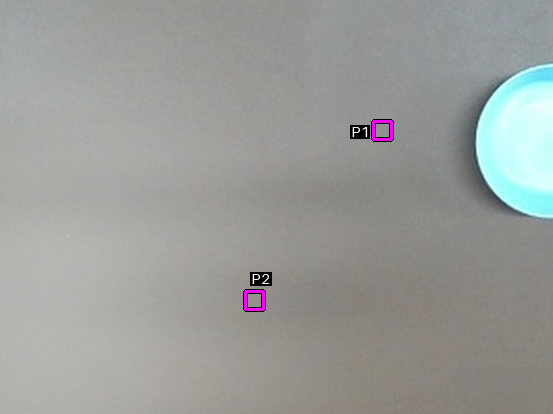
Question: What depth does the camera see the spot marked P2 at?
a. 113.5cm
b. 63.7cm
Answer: b

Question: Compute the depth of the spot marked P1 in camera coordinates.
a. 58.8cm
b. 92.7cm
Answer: a

